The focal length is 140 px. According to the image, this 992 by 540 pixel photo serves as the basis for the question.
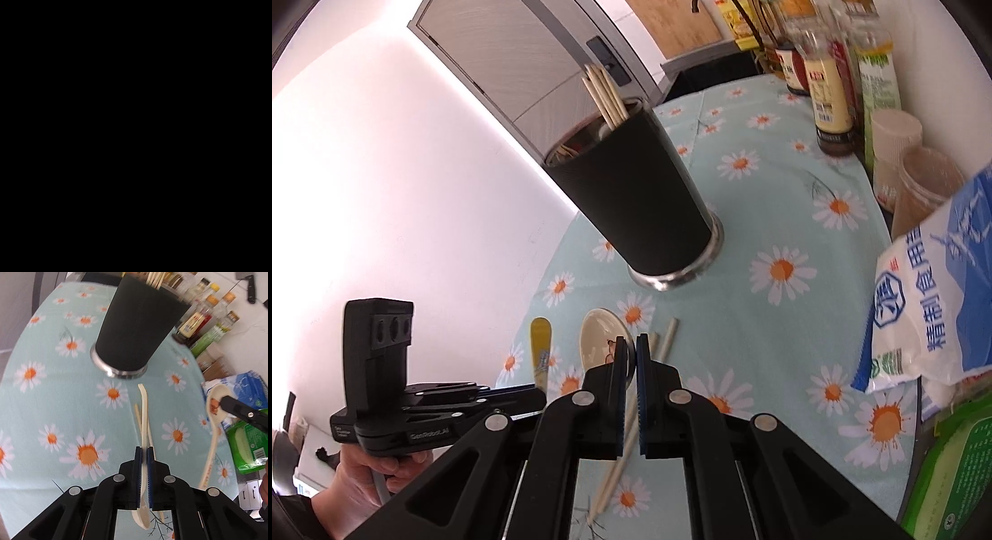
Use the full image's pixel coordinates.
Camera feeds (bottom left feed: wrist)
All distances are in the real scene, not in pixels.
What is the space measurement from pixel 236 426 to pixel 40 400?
42.2 cm

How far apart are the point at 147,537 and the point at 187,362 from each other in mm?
415

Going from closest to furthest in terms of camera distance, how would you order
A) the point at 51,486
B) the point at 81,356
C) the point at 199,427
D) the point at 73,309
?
the point at 51,486, the point at 81,356, the point at 199,427, the point at 73,309

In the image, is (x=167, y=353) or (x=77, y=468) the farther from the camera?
(x=167, y=353)

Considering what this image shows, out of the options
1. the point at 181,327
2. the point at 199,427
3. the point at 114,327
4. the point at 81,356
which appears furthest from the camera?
the point at 181,327

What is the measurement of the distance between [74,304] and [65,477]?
0.43 metres

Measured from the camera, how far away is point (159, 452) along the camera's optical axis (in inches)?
8.31

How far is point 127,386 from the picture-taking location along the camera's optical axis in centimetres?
24.6

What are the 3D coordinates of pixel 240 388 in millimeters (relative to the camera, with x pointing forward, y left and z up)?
(272, -258, 49)

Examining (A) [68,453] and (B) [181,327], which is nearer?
(A) [68,453]

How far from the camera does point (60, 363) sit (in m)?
0.21

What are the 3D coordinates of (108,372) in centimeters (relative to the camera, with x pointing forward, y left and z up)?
(24.0, 4.4, 5.8)

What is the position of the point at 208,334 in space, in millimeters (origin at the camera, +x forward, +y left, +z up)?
(346, -217, 220)

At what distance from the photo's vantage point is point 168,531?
0.15 metres

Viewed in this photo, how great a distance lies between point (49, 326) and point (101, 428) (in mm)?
264

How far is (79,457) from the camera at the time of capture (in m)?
0.16

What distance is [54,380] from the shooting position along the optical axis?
0.645 feet

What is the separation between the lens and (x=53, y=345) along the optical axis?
224 millimetres

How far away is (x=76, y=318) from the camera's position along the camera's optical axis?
284mm

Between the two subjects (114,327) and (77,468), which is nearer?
(77,468)

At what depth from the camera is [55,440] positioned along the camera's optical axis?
0.16 m

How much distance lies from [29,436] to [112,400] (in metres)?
0.14

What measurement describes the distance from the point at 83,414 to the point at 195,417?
22.0 cm
